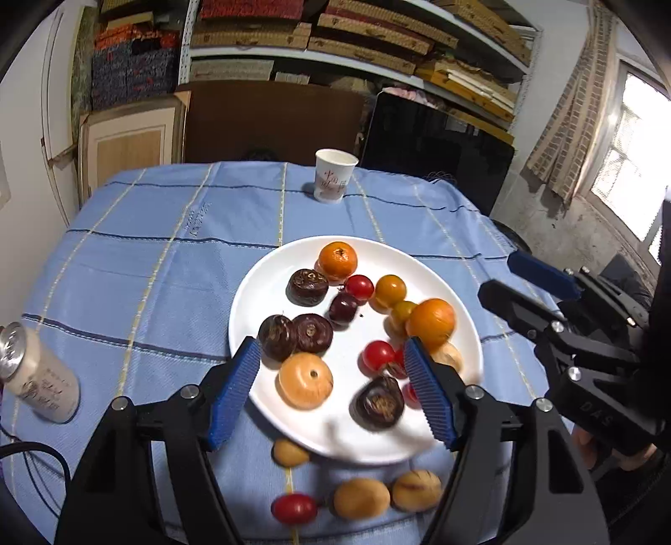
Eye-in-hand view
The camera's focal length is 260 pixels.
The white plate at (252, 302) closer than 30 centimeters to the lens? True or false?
True.
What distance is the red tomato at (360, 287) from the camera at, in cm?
Close to 26.6 centimeters.
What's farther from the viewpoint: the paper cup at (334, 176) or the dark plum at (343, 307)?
I'd go with the paper cup.
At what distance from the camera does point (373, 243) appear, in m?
0.325 meters or so.
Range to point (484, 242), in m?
Close to 0.472 meters.
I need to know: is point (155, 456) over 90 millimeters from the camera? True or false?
True.
